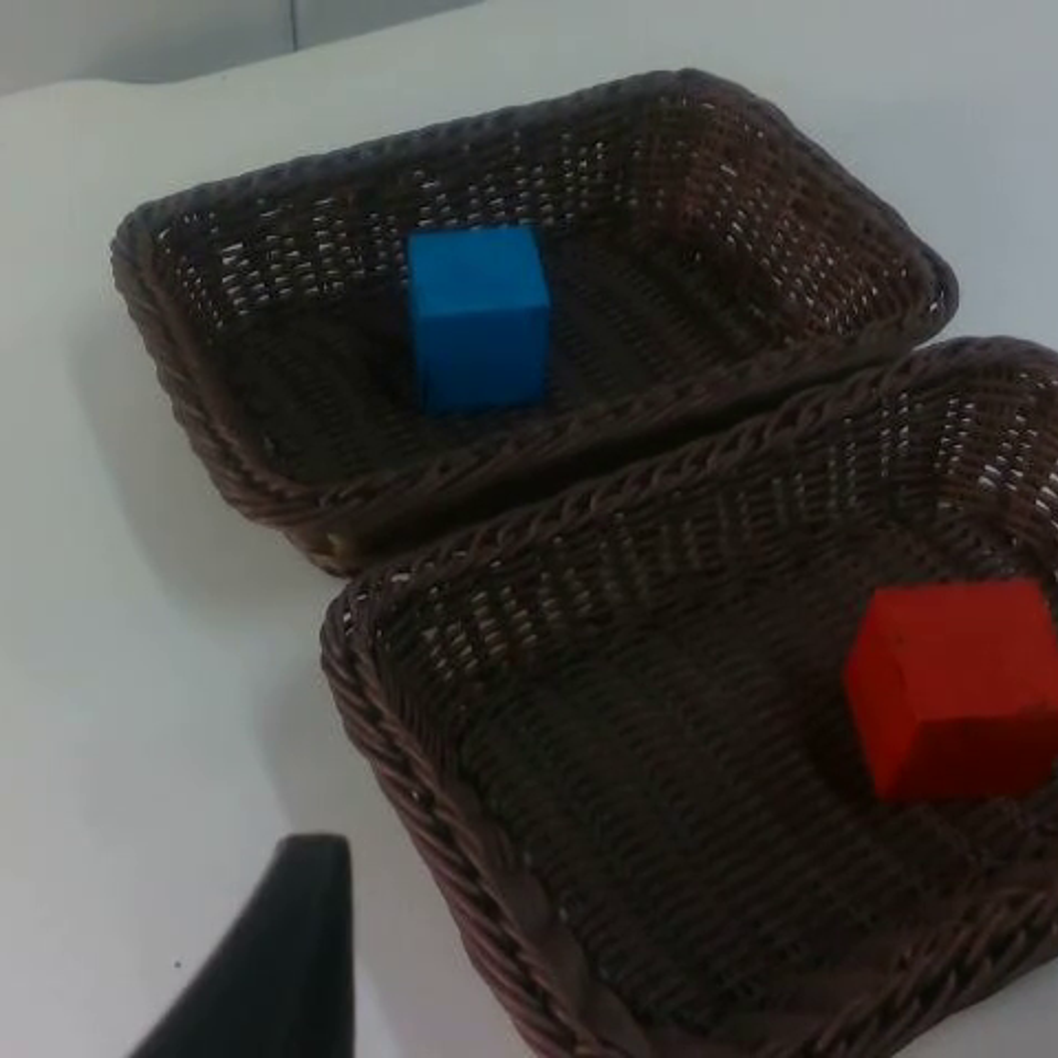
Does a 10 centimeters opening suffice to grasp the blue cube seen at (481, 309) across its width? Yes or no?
yes
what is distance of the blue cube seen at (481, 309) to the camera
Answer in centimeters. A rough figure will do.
I'd estimate 50 centimeters.
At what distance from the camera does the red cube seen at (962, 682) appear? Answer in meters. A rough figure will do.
Its depth is about 0.40 meters.
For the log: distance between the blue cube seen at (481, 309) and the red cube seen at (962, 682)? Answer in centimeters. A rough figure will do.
I get 21 centimeters.
